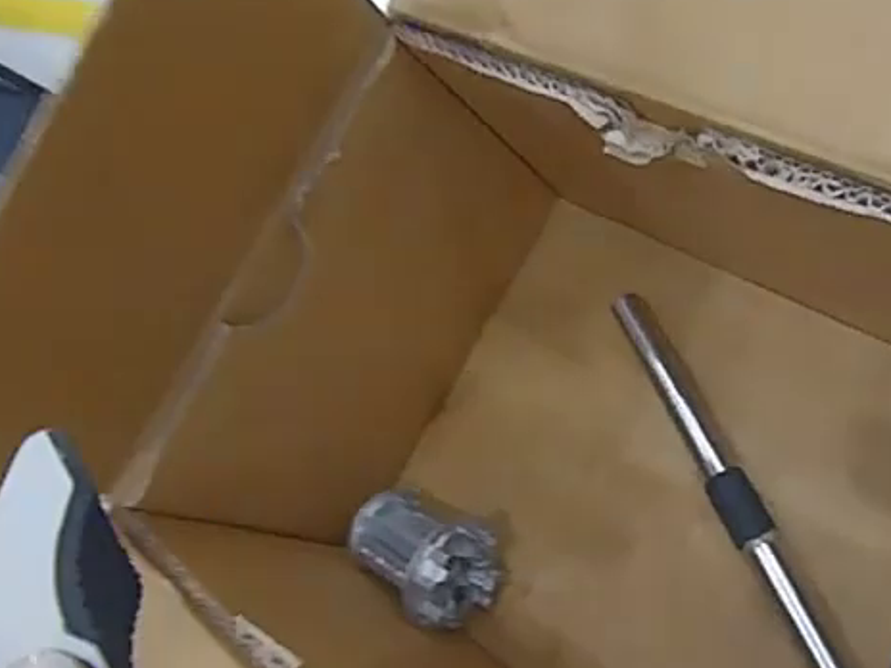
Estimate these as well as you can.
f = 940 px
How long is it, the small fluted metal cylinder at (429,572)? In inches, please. 3 in
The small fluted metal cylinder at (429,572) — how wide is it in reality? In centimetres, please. 4 cm
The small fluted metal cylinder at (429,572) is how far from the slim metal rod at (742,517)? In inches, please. 5 in
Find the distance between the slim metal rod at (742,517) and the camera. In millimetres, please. 391 mm
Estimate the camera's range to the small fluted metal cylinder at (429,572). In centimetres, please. 40 cm
